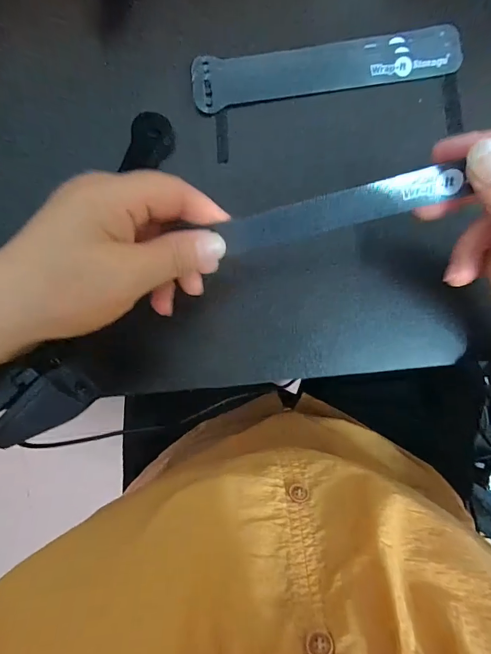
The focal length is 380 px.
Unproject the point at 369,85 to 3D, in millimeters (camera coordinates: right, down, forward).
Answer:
(95, -185, 290)

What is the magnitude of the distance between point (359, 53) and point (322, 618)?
37.3cm

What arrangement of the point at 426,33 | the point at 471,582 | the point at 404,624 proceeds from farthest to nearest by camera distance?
the point at 426,33 → the point at 471,582 → the point at 404,624

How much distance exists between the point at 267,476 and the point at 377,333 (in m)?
0.145

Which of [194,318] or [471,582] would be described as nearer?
[471,582]

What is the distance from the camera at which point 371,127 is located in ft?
0.979

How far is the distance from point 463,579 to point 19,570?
0.799 ft

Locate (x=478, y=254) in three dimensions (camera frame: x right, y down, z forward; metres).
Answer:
(0.131, -0.041, 0.214)

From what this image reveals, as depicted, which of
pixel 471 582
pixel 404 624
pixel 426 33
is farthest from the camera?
pixel 426 33

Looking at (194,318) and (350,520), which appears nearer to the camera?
(350,520)

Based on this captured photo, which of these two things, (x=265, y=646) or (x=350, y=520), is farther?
(x=350, y=520)

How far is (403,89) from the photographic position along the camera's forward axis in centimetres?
28.8

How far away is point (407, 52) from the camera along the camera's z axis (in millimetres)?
283

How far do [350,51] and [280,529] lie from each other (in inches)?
13.50

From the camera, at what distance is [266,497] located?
246 mm

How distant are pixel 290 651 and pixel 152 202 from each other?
236 mm

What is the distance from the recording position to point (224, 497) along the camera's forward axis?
240mm

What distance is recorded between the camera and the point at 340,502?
240 mm

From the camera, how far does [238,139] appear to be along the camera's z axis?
29.8 cm

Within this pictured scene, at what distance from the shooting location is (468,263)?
214 mm

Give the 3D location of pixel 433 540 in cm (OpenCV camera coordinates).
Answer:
(11.0, 12.5, 22.2)

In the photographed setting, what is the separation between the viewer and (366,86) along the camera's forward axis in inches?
11.42

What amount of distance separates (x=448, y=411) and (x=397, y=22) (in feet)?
1.978
